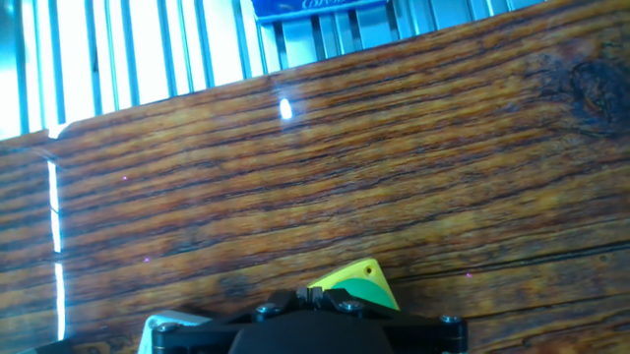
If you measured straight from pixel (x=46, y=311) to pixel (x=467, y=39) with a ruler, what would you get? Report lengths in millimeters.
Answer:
500mm
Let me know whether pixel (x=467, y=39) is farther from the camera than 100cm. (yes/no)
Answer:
no
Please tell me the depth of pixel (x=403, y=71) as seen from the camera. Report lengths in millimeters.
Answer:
460mm
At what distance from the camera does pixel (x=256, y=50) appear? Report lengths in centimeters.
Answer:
47.2cm
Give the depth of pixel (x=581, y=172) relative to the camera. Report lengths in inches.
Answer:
17.1in
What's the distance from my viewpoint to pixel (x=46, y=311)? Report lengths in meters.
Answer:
0.435m
